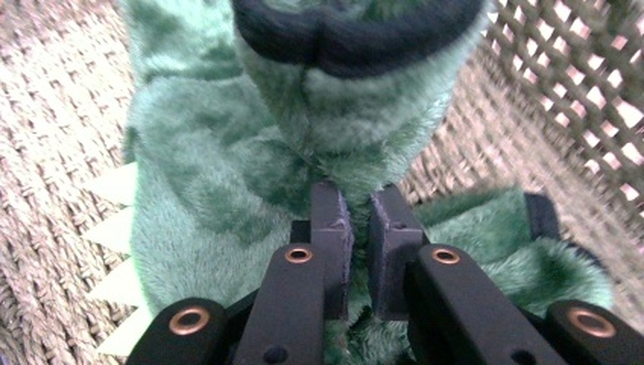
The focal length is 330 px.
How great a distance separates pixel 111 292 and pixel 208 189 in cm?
7.3

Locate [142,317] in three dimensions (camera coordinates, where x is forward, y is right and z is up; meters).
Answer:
(0.147, -0.081, -0.060)

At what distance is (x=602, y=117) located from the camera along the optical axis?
0.424ft

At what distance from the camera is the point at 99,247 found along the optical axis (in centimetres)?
15.5

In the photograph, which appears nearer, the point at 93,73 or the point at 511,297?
the point at 511,297

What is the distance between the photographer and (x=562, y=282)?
0.09m

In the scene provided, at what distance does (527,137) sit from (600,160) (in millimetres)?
29

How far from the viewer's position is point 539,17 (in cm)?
12.8

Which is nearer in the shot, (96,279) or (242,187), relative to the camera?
(242,187)

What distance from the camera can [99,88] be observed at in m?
0.17

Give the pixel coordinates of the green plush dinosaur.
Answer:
[251, 174]

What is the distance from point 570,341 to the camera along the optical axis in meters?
0.05

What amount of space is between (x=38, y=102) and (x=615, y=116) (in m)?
0.27

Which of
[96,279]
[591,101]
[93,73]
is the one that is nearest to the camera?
[591,101]

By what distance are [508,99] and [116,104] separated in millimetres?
198

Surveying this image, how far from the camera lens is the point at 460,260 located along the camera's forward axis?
0.227 feet

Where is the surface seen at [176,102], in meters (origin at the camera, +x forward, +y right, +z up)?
(0.149, -0.066, 0.036)

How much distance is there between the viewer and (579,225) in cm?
14.5
